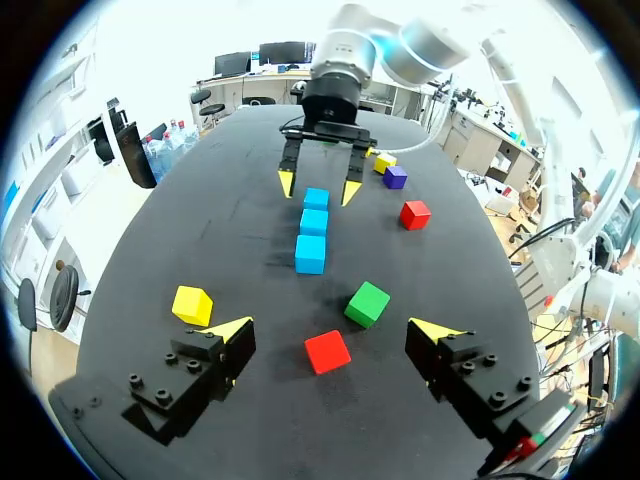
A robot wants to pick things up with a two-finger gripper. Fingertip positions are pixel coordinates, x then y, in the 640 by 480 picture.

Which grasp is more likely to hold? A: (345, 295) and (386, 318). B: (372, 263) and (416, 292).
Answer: A

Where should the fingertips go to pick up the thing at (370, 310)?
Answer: [[342, 295], [386, 322]]

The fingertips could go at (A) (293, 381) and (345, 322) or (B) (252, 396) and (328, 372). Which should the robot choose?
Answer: A

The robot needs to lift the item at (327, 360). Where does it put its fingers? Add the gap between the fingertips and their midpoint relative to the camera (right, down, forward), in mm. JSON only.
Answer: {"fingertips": [[297, 365], [351, 345]], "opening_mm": 53, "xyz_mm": [-4, 100, 171]}

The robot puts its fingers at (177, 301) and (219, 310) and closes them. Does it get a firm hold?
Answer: Yes

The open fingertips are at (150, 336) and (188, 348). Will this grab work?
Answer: No

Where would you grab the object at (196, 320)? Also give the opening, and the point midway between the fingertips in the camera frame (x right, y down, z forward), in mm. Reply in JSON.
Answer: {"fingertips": [[190, 343], [206, 279]], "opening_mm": 74, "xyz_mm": [-136, 68, 180]}

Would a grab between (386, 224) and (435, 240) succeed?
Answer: No

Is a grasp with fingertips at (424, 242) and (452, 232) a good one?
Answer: No

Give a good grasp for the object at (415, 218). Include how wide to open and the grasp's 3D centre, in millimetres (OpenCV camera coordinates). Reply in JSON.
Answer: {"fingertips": [[389, 212], [434, 228]], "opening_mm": 76, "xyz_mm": [122, -36, 293]}

